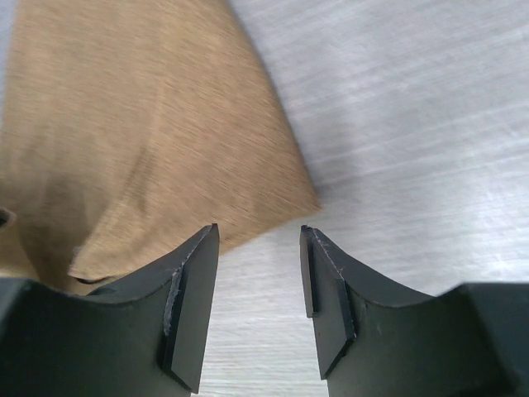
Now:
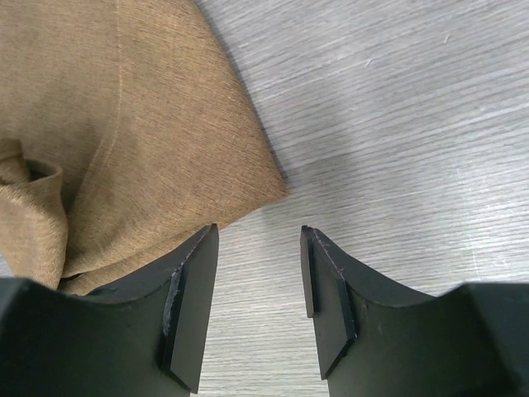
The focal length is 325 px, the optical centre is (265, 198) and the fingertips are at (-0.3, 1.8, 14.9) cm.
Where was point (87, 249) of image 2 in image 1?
[118, 253]
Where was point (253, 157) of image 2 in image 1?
[289, 172]
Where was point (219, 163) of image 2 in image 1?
[255, 176]
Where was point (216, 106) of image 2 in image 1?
[254, 121]
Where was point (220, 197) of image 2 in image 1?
[255, 209]
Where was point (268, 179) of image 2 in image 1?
[302, 193]
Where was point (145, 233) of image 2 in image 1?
[178, 240]
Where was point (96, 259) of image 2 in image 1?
[127, 263]
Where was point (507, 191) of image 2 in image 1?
out of view
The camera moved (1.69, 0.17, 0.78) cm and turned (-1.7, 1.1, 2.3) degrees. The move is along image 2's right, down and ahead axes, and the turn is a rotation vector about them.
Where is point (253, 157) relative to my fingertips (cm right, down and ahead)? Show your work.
Same point in image 1: (289, 172)
Lens distortion: small
Corrected for the turn = (289, 172) rotated by (1.7, -1.1, -2.3) degrees = (282, 161)
Shift in x = 282 - 253 = 29 px
Pixels from centre = 282 - 265 = 17 px
Depth = (focal length * move right - pixels from centre * move ahead) / shift = (325 * 1.69 - 17 * 0.78) / 29 = (549.25 - 13.26) / 29 = 535.99 / 29 = 18.5 cm
Right of the camera = (x - centre x) * depth / focal length = (253 - 265) * 18.5 / 325 = -0.7 cm
Down from the camera = (y - centre y) * depth / focal length = (157 - 198) * 18.5 / 325 = -2.3 cm
Offset = (right, down, depth) - fingertips = (-0.7, -2.3, 18.5) - (-0.3, 1.8, 14.9) = (-0.4, -4.1, 3.6) cm
If I closed now, would that point be between the fingertips? no
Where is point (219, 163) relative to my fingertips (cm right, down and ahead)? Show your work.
Same point in image 1: (255, 176)
Lens distortion: small
Corrected for the turn = (255, 176) rotated by (1.7, -1.1, -2.3) degrees = (248, 167)
Shift in x = 248 - 219 = 29 px
Pixels from centre = 248 - 265 = -17 px
Depth = (focal length * move right - pixels from centre * move ahead) / shift = (325 * 1.69 - (-17) * 0.78) / 29 = (549.25 - (-13.26)) / 29 = 562.51 / 29 = 19.4 cm
Right of the camera = (x - centre x) * depth / focal length = (219 - 265) * 19.4 / 325 = -2.7 cm
Down from the camera = (y - centre y) * depth / focal length = (163 - 198) * 19.4 / 325 = -2.1 cm
Offset = (right, down, depth) - fingertips = (-2.7, -2.1, 19.4) - (-0.3, 1.8, 14.9) = (-2.4, -3.9, 4.5) cm
If I closed now, would that point be between the fingertips? no
